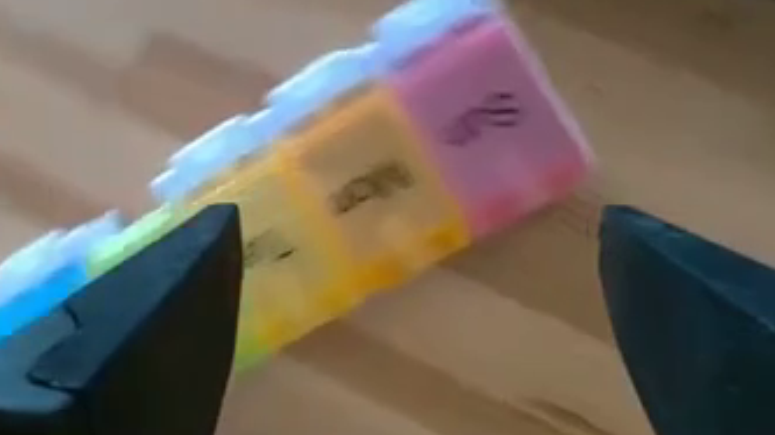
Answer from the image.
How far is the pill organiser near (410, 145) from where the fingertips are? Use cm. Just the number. 6.9
